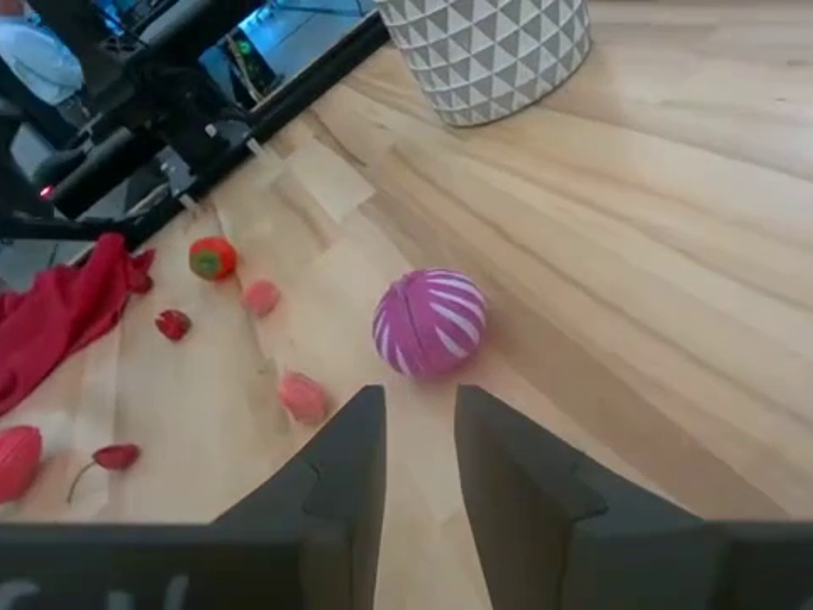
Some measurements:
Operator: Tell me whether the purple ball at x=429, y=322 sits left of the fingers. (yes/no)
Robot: No.
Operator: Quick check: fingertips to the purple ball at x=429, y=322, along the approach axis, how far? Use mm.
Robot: 131 millimeters.
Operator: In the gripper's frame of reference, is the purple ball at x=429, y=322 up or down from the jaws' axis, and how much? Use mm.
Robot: Down by 37 millimeters.
